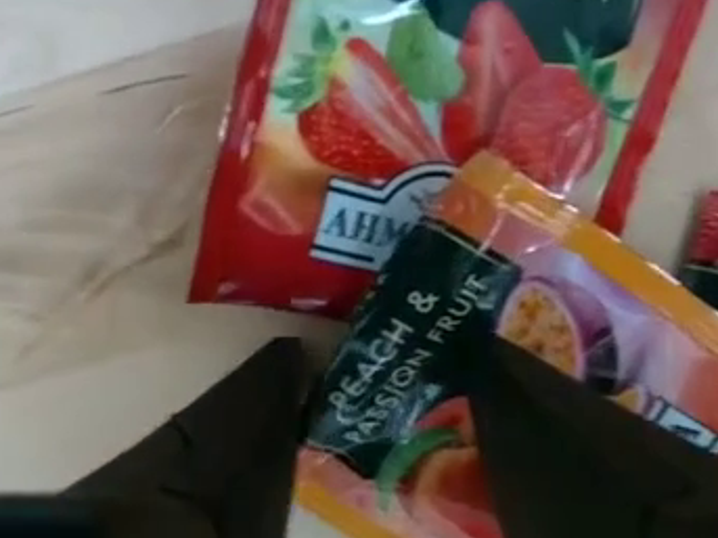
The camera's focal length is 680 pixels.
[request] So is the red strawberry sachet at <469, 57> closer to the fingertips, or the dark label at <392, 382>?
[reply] My pick is the dark label.
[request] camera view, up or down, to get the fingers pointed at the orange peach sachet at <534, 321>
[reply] Camera frame says up.
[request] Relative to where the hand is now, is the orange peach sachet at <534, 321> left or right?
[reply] Hmm, right.
